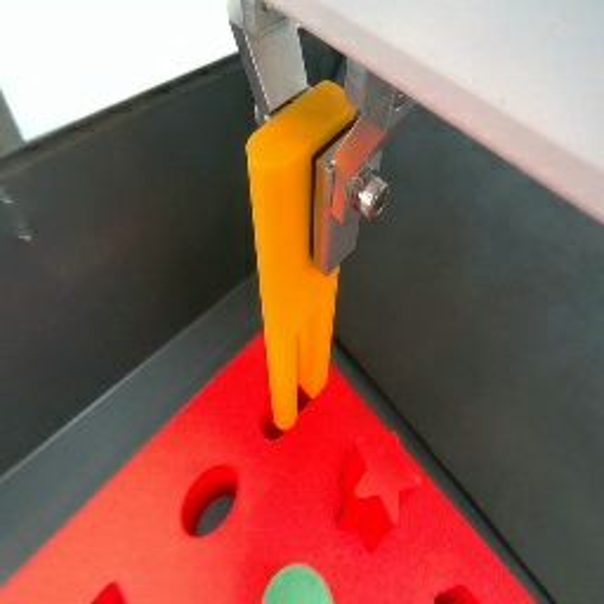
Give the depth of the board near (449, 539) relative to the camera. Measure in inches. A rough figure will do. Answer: 9 inches
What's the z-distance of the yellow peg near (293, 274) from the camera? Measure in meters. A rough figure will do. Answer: 0.15 meters
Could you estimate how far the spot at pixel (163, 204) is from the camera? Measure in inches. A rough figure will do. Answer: 11 inches
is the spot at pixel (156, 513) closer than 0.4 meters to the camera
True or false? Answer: true
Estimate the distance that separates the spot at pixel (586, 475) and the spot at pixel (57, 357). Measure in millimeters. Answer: 371 millimeters
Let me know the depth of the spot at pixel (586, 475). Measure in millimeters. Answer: 242 millimeters
